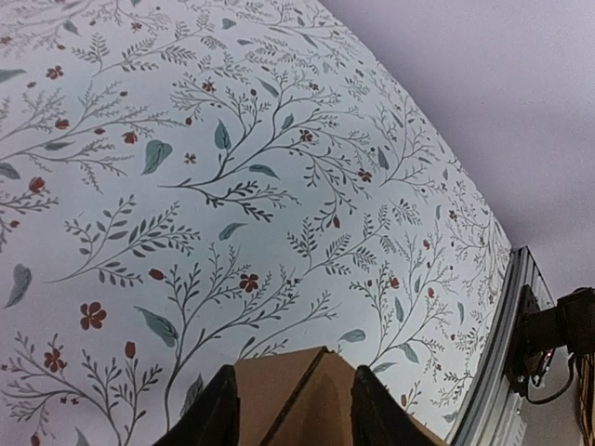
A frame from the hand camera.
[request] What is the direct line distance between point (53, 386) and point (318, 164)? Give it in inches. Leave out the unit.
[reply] 10.8
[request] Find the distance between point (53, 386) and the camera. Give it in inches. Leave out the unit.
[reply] 4.7
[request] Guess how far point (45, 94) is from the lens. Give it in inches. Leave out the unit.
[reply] 7.2
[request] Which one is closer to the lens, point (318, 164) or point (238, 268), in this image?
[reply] point (238, 268)
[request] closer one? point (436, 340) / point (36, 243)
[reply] point (36, 243)
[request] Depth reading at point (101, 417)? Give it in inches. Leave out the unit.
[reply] 5.0
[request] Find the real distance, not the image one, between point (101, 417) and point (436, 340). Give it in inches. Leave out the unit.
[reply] 11.4
